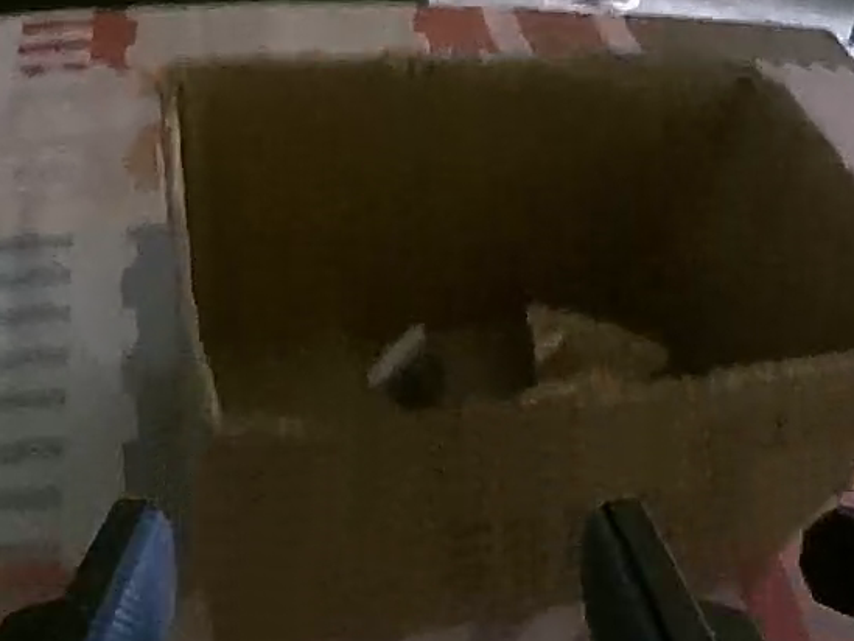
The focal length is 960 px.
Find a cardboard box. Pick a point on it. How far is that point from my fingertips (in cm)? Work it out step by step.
Where the fingertips would meet: pixel (375, 530), depth: about 13.1 cm
Cardboard box: pixel (350, 201), depth: about 36.5 cm
Ahead = object depth - fingertip depth = 36.5 - 13.1 = 23.4 cm
Right of the fingertips: about -1.0 cm
Down from the fingertips: about -6.5 cm
Straight-line distance = sqrt(ahead^2 + right^2 + down^2) = sqrt(23.4^2 + (-1.0)^2 + (-6.5)^2) = 24.3 cm
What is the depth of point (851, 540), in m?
0.152
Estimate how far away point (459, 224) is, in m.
0.387
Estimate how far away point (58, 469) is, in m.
0.373
